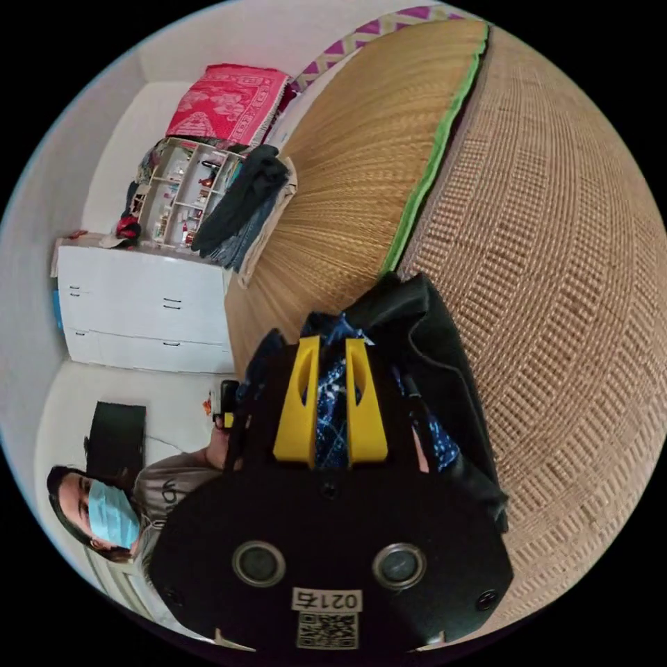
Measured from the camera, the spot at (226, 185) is 2.21 m away.
